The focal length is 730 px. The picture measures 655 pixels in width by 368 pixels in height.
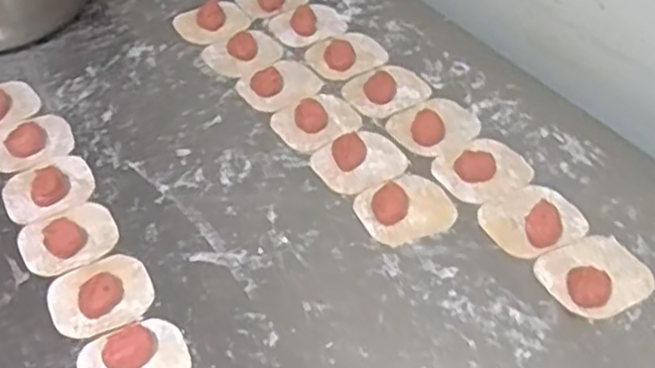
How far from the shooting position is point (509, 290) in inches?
23.75

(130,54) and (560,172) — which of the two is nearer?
(560,172)

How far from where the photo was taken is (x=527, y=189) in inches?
26.51

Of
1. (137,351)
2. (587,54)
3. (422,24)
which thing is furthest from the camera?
(422,24)

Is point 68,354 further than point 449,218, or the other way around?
point 449,218

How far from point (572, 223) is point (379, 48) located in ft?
1.00

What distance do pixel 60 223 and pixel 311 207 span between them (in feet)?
0.74

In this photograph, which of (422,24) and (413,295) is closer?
(413,295)

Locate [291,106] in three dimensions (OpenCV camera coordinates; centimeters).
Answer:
(-3.8, -8.1, 76.2)

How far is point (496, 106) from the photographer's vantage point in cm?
75.4

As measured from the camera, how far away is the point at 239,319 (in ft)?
1.95

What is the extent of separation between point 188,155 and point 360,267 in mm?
218

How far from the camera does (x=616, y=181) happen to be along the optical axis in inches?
26.75

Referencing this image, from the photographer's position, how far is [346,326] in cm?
58.9

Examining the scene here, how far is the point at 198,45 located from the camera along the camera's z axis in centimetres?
83.8

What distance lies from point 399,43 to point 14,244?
0.46 m

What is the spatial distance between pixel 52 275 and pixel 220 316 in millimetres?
159

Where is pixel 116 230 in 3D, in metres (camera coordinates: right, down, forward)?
(-0.192, 0.043, 0.660)

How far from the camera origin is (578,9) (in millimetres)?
782

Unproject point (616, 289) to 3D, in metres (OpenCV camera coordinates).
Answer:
(0.235, 0.086, 0.596)

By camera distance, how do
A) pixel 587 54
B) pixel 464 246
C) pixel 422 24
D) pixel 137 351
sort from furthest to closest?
pixel 422 24
pixel 587 54
pixel 464 246
pixel 137 351

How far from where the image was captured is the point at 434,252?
0.63 meters

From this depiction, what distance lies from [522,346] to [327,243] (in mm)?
185
